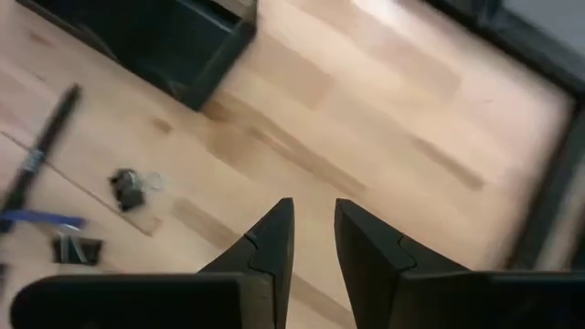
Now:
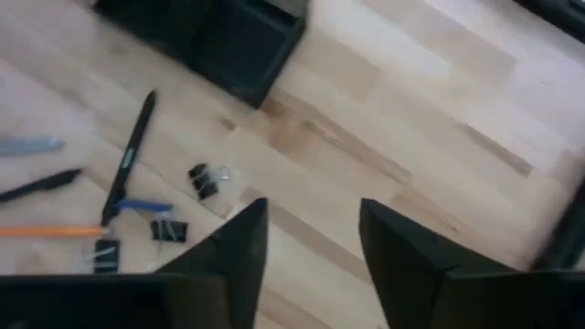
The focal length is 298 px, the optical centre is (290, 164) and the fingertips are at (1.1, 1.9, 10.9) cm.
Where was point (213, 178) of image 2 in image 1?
[140, 188]
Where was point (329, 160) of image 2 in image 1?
[277, 170]
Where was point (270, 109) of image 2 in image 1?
[212, 112]
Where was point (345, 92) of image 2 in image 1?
[296, 100]
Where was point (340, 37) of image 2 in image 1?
[289, 42]
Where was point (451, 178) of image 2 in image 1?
[405, 192]
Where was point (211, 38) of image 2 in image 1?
[150, 34]
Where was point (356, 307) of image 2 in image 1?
out of view
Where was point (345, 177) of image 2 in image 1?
[294, 189]
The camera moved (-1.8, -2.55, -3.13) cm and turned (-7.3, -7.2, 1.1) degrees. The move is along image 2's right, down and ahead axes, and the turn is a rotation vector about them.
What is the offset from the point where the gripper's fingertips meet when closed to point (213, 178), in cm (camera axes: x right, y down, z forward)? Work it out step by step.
Same point in image 1: (140, 188)
Lens distortion: small
With the camera's turn undone = (140, 188) rotated by (7.3, 7.2, -1.1) degrees = (185, 152)
Parallax in x = 185 - 213 = -28 px
Pixels from centre = 185 - 290 = -105 px
Depth = (focal length × move right - pixels from centre × move ahead) / parallax = (298 × (-1.8) - (-105) × (-3.13)) / (-28) = (-536.4 - 328.65) / (-28) = -865.05 / (-28) = 30.9 cm
Right of the camera = (x - centre x) × depth / focal length = (213 - 290) × 30.9 / 298 = -8.0 cm
Down from the camera = (y - centre y) × depth / focal length = (178 - 164) × 30.9 / 298 = 1.5 cm
From the fingertips = (right, down, depth) - fingertips = (-8.0, 1.5, 30.9) - (1.1, 1.9, 10.9) = (-9.1, -0.4, 20.0) cm
Is that point where the fingertips would close? no
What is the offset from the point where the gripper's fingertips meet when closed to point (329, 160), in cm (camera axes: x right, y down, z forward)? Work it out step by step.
Same point in image 1: (277, 170)
Lens distortion: small
With the camera's turn undone = (277, 170) rotated by (7.3, 7.2, -1.1) degrees = (314, 132)
Parallax in y = 132 - 160 = -28 px
Pixels from centre = 132 - 164 = -32 px
Depth = (focal length × move down - pixels from centre × move ahead) / parallax = (298 × (-2.55) - (-32) × (-3.13)) / (-28) = (-759.9 - 100.16) / (-28) = -860.06 / (-28) = 30.7 cm
Right of the camera = (x - centre x) × depth / focal length = (329 - 290) × 30.7 / 298 = 4.0 cm
Down from the camera = (y - centre y) × depth / focal length = (160 - 164) × 30.7 / 298 = -0.4 cm
From the fingertips = (right, down, depth) - fingertips = (4.0, -0.4, 30.7) - (1.1, 1.9, 10.9) = (2.9, -2.3, 19.8) cm
Is that point where the fingertips would close? no
